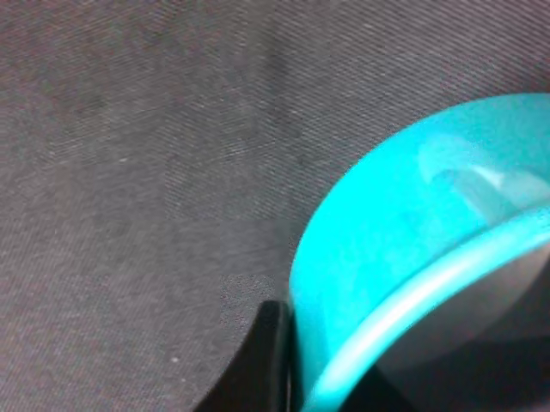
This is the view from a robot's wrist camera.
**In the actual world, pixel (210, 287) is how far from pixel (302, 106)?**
My estimate is 88 millimetres.

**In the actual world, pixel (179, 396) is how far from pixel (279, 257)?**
My estimate is 87 millimetres.

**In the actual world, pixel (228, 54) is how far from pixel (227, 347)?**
My estimate is 128 millimetres.

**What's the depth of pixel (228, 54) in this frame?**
That's 202 millimetres.

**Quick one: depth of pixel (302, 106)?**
Maybe 204 millimetres.

